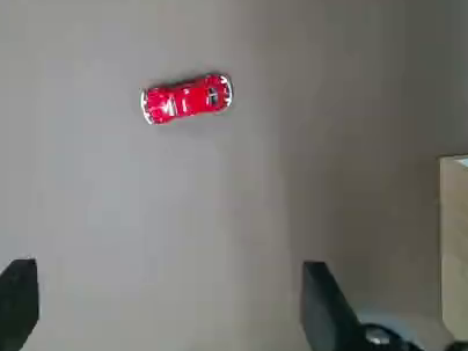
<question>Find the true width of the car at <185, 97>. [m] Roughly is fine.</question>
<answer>0.05 m</answer>
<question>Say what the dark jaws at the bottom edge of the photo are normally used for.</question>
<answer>Gripping and picking up objects</answer>
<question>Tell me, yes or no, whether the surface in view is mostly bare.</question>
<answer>Yes</answer>
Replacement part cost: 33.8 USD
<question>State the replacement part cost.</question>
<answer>33.8 USD</answer>
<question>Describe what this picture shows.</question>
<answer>A small shiny red toy car sits on a plain greyish surface, with dark gripper fingers at the bottom and part of a light wooden-looking object at the right edge.</answer>
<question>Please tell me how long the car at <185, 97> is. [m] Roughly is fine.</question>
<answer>0.12 m</answer>
